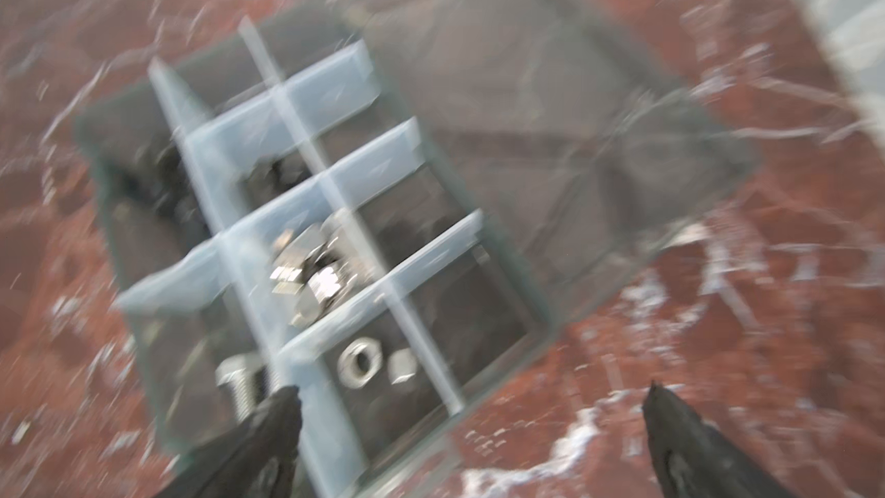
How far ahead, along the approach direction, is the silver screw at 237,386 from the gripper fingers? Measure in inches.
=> 3.0 inches in the pointing direction.
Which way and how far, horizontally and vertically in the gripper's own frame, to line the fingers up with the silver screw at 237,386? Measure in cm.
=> You'd move 13.4 centimetres left and 9.3 centimetres down.
